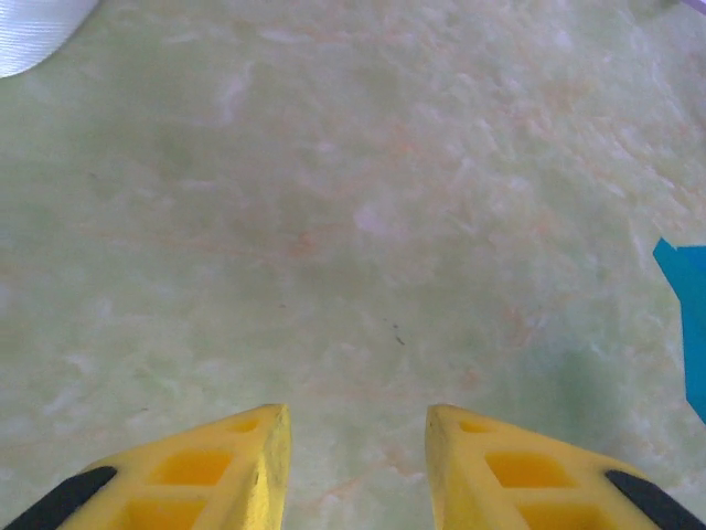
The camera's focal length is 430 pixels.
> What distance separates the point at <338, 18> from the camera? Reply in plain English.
Around 26.6cm.
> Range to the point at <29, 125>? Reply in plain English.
It's about 18.8cm away.
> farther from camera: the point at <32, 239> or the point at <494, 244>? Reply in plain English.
The point at <494, 244> is the farther one.
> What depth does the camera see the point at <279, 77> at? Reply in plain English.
Approximately 24.2cm.
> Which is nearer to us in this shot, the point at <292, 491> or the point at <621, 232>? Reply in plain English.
The nearer one is the point at <292, 491>.
